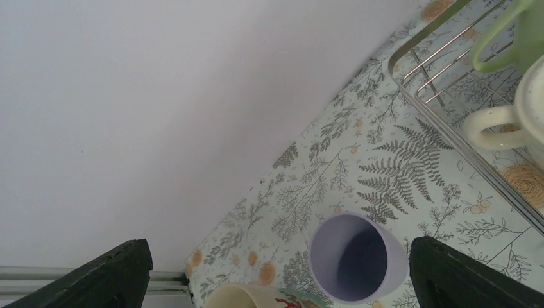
### If one arm comes in from the left edge of the photo and another from the right, which arm is nearer to the pale green mug, left or right?
Right.

### Which way should the camera pan to push the pale green mug out of the frame as quickly as possible: right or left?
Left.

### If this image is rotated 90 degrees counterclockwise, would the cup end up below or above the gripper?
Below.

